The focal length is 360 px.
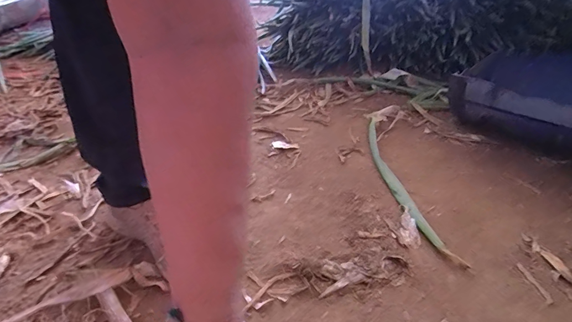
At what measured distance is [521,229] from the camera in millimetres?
590

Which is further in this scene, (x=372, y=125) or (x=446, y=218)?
(x=372, y=125)

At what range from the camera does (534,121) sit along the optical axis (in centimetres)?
71.4

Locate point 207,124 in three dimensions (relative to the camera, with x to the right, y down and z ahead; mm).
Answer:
(-49, -22, 225)

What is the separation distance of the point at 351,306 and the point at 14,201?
575mm

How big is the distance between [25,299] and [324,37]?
3.108 feet

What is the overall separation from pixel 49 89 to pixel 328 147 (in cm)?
77.6

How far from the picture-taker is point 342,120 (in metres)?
0.883

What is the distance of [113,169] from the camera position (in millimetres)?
474

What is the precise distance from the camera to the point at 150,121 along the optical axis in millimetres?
238

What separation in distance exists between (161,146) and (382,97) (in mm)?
858

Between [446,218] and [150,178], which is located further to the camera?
[446,218]

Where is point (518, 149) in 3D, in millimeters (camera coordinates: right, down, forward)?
(505, -26, 790)

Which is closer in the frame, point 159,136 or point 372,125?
point 159,136

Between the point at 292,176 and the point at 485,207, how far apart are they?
1.153 feet

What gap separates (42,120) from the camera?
85.4 centimetres

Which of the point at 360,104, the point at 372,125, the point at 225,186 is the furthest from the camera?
the point at 360,104

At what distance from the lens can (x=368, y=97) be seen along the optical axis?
97.3 cm

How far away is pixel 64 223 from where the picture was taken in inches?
22.43

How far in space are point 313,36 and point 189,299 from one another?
1008 mm

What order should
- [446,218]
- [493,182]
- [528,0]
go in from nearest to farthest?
1. [446,218]
2. [493,182]
3. [528,0]

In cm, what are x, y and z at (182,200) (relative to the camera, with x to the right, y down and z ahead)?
(-6.7, 2.6, 23.6)

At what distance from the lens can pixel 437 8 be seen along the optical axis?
1.052 metres
